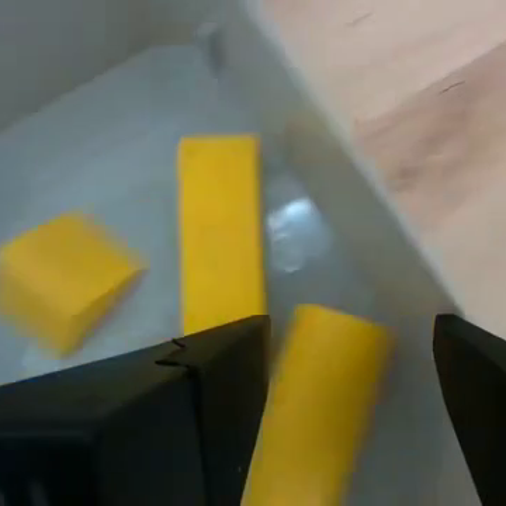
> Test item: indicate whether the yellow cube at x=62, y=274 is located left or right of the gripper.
left
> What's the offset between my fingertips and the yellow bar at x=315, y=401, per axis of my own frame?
left by 0.009 metres, down by 0.021 metres, forward by 0.003 metres
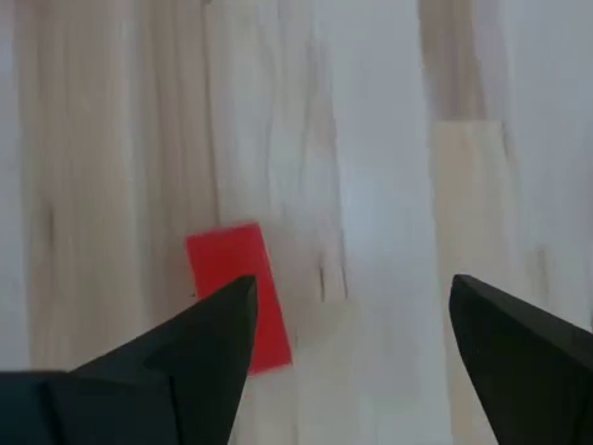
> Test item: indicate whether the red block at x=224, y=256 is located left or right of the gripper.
left
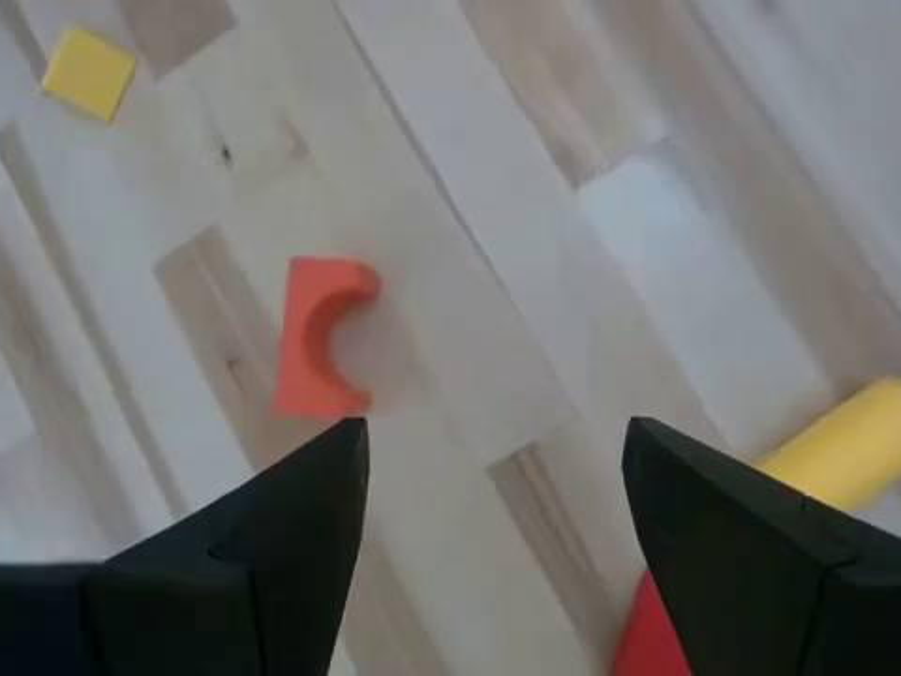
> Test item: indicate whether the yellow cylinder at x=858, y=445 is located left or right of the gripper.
right
